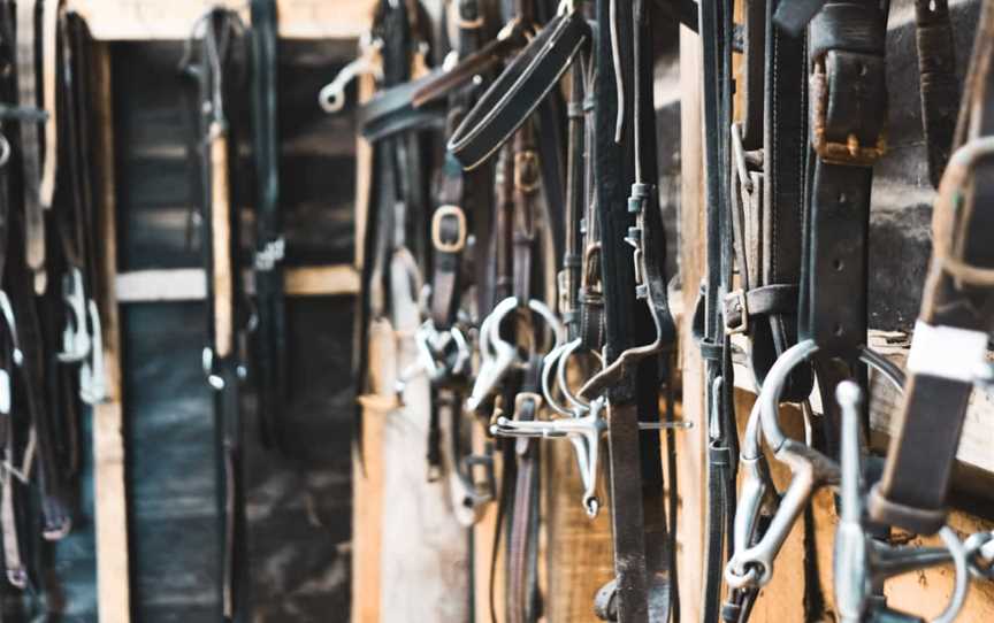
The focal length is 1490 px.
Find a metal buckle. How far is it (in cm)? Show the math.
Pixel: (822, 123)
Edges: (811, 76), (861, 166)
Span in the image = √((861 - 811)² + (166 - 76)²) = 103 px
True span ≈ 5.5 cm
Depth = focal length · true span / span in the image = 1490 · 5.5 / 103 = 79.6 cm
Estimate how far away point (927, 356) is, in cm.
71.2
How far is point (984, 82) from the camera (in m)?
0.687
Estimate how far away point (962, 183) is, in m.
0.693
